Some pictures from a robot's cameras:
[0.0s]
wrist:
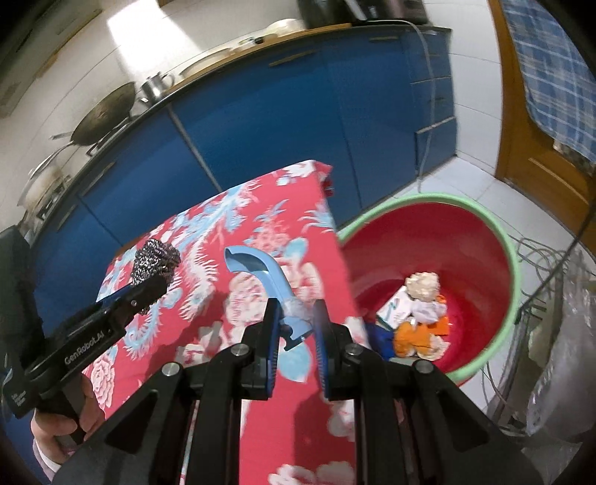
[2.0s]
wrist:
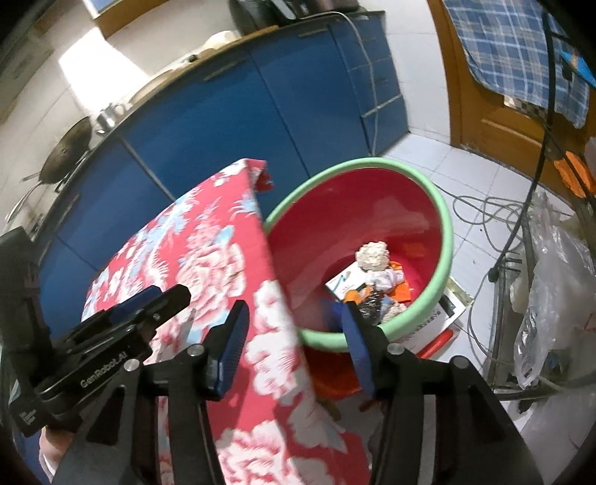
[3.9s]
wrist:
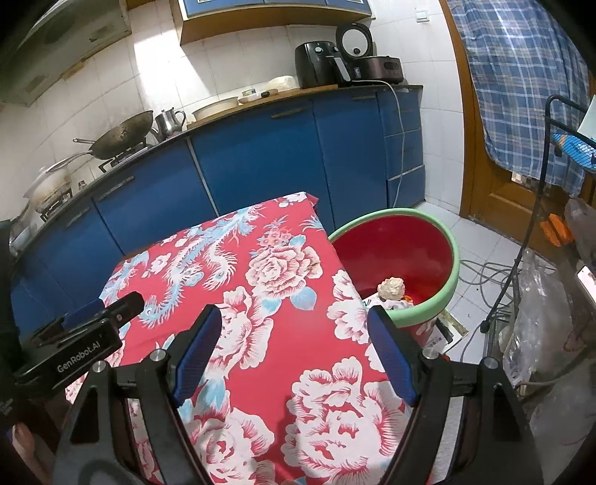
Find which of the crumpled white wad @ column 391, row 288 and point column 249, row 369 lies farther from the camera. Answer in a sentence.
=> The crumpled white wad @ column 391, row 288 is more distant.
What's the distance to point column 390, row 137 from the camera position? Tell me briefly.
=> About 100.3 cm from the camera.
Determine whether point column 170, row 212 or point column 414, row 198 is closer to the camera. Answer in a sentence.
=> The nearer one is point column 170, row 212.
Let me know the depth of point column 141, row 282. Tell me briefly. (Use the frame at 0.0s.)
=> Maybe 15.2 cm.
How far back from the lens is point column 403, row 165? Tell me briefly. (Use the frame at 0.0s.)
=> 92.9 cm.
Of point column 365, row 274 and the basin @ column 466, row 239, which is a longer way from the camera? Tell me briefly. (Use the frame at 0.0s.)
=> Point column 365, row 274, by depth.
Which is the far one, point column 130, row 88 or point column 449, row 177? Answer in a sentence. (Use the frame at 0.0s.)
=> My answer is point column 449, row 177.
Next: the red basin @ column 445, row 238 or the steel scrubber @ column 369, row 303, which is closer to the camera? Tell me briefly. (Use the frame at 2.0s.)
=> Looks like the red basin.
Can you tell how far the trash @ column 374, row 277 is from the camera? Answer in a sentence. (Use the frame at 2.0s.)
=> I'd estimate 39.9 cm.
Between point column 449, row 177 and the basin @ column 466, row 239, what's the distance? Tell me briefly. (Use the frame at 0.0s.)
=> Somewhere around 99.4 cm.
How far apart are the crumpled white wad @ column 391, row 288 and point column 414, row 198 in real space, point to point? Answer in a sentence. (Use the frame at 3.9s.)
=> The distance is about 106.1 cm.
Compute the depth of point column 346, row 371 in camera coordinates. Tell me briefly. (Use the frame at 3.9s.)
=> Depth: 18.9 cm.
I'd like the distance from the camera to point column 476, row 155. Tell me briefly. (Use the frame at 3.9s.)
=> 87.2 cm.
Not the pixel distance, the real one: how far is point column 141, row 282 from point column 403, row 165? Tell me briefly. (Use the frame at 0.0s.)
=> Approximately 107.3 cm.
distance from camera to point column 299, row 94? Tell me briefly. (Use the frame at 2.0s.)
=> Close to 70.2 cm.
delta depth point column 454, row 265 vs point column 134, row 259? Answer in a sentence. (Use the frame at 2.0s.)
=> The gap is 27.6 cm.
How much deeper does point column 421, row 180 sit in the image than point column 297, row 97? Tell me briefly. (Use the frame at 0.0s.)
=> 45.2 cm farther.
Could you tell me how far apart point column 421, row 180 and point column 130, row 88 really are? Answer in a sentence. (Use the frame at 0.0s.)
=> It comes to 136.0 cm.
